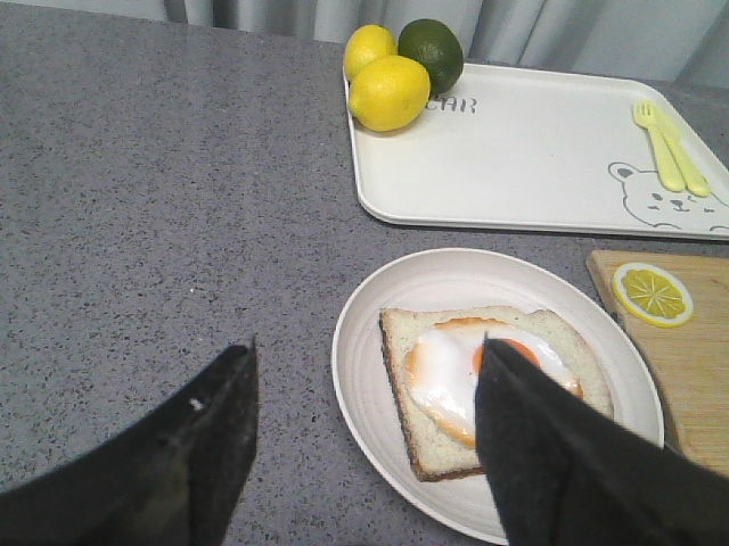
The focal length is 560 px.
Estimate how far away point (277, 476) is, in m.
0.30
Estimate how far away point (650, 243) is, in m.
0.48
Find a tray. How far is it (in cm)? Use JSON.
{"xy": [538, 150], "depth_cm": 55.8}
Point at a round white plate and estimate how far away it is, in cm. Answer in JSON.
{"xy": [439, 279], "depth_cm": 40.2}
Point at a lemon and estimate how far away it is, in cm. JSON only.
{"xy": [644, 287], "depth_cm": 41.5}
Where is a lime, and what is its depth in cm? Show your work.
Pixel: (426, 40)
Endpoints: (408, 23), (456, 79)
Apparent span = √((456 − 408)² + (79 − 23)²) = 74 px
Actual span ≈ 7.6 cm
Depth = focal length × actual span ÷ apparent span = 560 × 7.6 ÷ 74 = 57.5 cm
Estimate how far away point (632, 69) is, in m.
0.74
